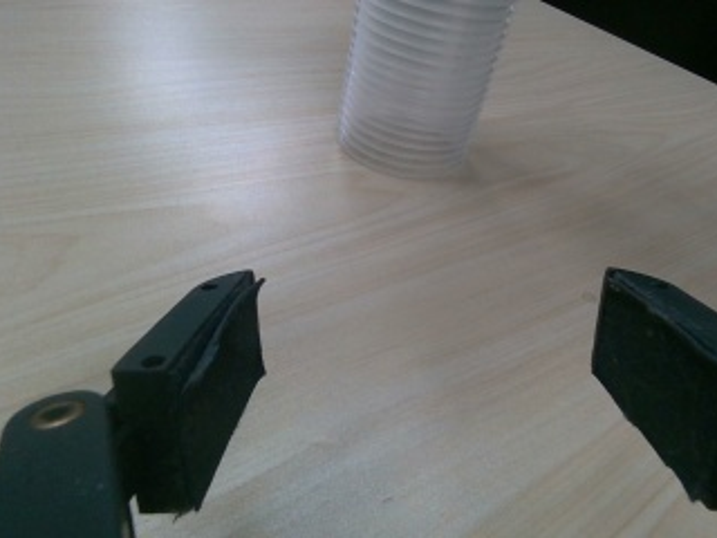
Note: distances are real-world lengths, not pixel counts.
Query: What's the straight distance from the spot at pixel (556, 265) over to the spot at pixel (498, 252)?
Result: about 2.7 cm
Query: How much further from the camera does the spot at pixel (498, 252) appear to be than the spot at pixel (272, 465)?
Result: about 8.1 cm
Query: I'm wondering how far the spot at pixel (561, 86) is from the spot at pixel (581, 115).
Result: about 5.1 cm
Query: The spot at pixel (449, 337) is how far from the camera?
Result: about 17.0 cm
